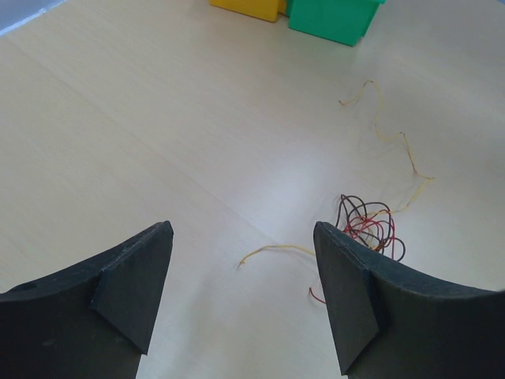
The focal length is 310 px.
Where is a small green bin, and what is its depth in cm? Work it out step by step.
Location: (342, 21)
Edges: (289, 22), (371, 22)
Span in pixels = 371 - 289 = 82 px
True span ≈ 11.1 cm
Distance from the camera = focal length * true span / span in pixels = 310 * 11.1 / 82 = 42.0 cm
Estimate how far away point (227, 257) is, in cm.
30.7
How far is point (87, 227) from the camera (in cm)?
30.3
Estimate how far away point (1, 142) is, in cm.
32.9
